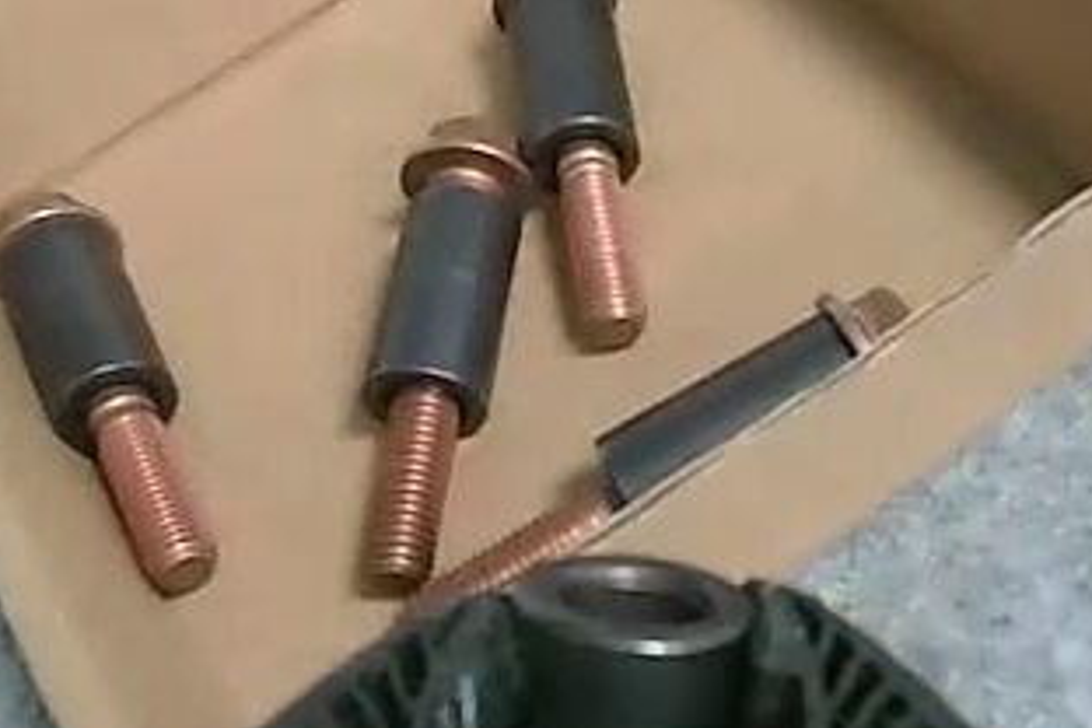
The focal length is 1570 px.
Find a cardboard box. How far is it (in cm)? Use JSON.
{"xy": [915, 78], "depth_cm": 24.6}
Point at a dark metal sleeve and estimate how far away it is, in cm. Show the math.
Position in the image: (82, 330)
Edges: (20, 349), (137, 303)
Span in pixels = √((137 - 20)² + (349 - 303)²) = 126 px
True span ≈ 1.8 cm
Depth = focal length × true span / span in pixels = 1570 × 1.8 / 126 = 22.4 cm
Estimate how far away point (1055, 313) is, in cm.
19.7
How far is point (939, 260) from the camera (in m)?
0.225
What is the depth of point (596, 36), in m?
0.249
